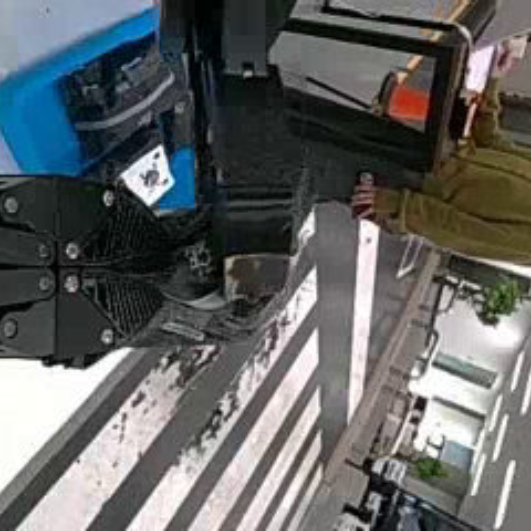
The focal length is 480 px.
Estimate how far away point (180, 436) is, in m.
2.49
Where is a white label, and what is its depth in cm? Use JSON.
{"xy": [149, 180], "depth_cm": 54.6}
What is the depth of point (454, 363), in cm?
851.3
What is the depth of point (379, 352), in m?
7.44
